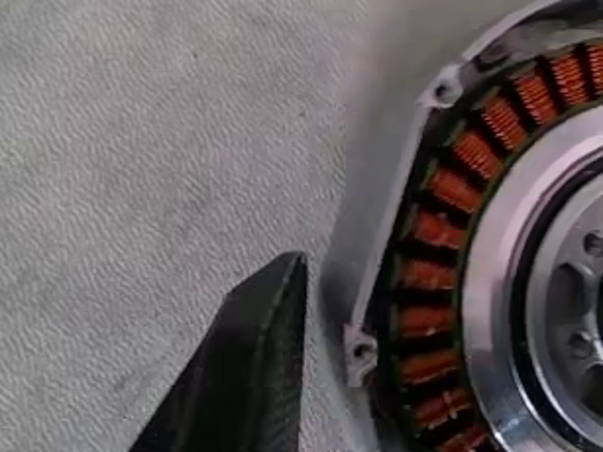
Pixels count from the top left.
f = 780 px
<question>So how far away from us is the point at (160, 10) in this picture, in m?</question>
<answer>about 0.111 m</answer>
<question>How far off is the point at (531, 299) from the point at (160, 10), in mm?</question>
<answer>about 66 mm</answer>
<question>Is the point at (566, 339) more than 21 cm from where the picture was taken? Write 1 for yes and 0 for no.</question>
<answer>0</answer>
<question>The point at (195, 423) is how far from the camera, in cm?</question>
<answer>about 7.0 cm</answer>
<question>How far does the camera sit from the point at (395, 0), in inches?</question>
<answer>about 4.7 in</answer>
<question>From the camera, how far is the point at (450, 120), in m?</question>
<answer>about 0.104 m</answer>
